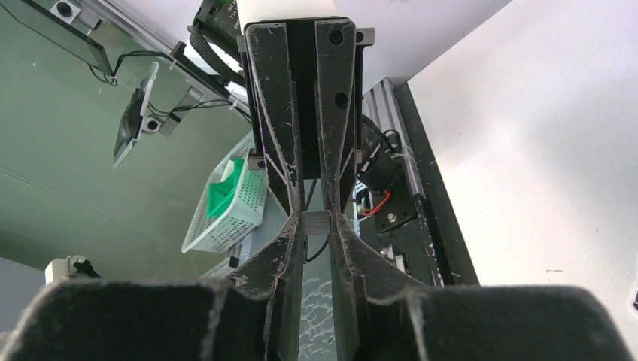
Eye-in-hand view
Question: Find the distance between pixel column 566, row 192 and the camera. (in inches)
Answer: 13.4 inches.

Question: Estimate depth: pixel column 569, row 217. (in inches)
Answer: 12.9 inches.

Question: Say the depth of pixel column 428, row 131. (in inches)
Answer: 21.7 inches.

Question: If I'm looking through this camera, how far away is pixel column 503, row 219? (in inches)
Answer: 14.8 inches.

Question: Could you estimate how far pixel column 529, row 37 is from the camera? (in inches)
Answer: 19.4 inches.

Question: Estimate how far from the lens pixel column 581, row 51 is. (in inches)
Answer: 16.3 inches.

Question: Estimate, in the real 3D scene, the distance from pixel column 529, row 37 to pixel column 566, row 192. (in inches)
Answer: 11.2 inches.

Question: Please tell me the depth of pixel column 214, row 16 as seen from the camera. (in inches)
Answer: 9.2 inches.

